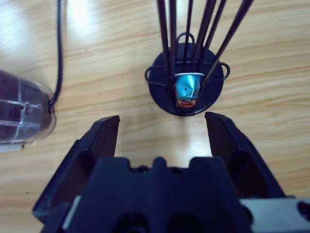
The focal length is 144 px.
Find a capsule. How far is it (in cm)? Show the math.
Position in the image: (187, 90)
Edge pixels: (175, 90), (199, 90)
Size in pixels = 199 − 175 = 24 px
True size ≈ 2.5 cm
Depth = focal length × true size / size in pixels = 144 × 2.5 / 24 = 15.0 cm
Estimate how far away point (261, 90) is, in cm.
20.8
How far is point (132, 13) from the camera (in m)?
0.238
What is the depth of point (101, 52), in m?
0.239
